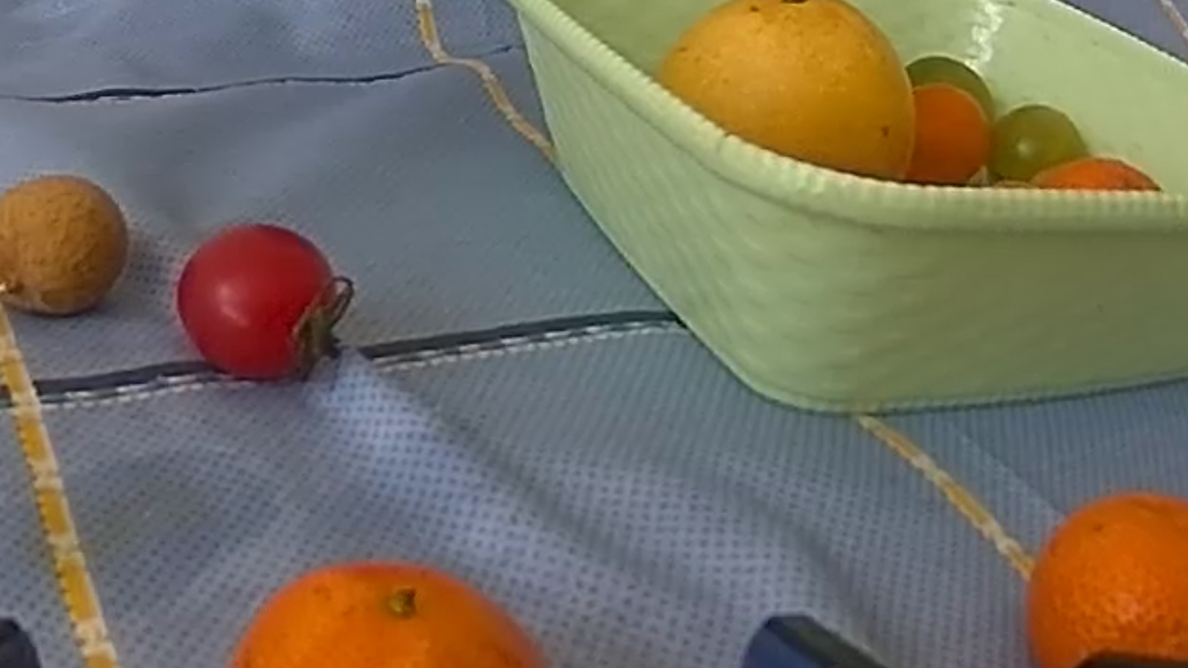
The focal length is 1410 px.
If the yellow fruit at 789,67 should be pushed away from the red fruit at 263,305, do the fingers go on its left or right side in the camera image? Left.
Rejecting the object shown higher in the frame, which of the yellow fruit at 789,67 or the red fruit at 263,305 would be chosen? The red fruit.
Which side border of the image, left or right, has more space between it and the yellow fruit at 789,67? Left.
